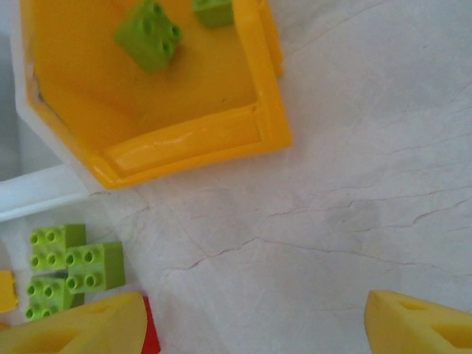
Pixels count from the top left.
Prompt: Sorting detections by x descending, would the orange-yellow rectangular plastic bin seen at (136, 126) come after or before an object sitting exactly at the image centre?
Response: After

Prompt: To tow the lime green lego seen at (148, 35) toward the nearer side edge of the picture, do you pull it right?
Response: No

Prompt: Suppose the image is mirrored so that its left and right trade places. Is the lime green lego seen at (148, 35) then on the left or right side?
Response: Right

